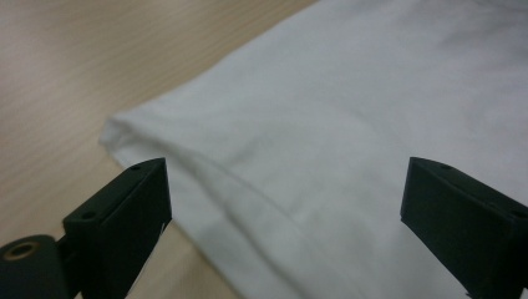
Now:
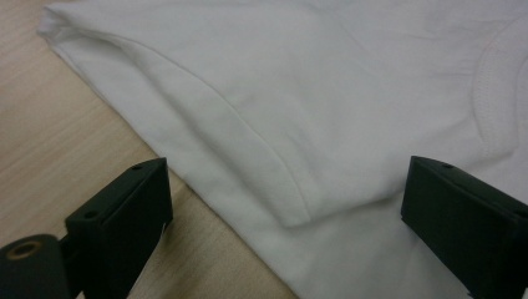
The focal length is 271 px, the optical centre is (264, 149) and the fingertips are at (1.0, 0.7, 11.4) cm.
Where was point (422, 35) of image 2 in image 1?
[468, 136]
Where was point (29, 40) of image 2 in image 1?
[92, 148]
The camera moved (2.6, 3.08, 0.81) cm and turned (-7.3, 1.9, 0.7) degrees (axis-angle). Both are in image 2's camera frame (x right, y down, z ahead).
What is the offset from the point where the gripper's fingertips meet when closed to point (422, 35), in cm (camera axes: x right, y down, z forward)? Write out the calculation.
Match in image 1: (468, 136)
Lens distortion: small
Corrected for the turn = (468, 136) rotated by (7.3, -1.9, -0.7) degrees = (457, 99)
Disparity in y = 99 − 35 = 64 px
Pixels from centre = 99 − 149 = -50 px
Depth = (focal length × move down − pixels from centre × move ahead) / disparity = (271 × 3.08 − (-50) × 0.81) / 64 = (834.68 − (-40.5)) / 64 = 875.18 / 64 = 13.7 cm
Right of the camera = (x − centre x) × depth / focal length = (422 − 264) × 13.7 / 271 = 8.0 cm
Down from the camera = (y − centre y) × depth / focal length = (35 − 149) × 13.7 / 271 = -5.8 cm
Offset = (right, down, depth) − fingertips = (8.0, -5.8, 13.7) − (1.0, 0.7, 11.4) = (7.0, -6.5, 2.3) cm
Between the fingers? no
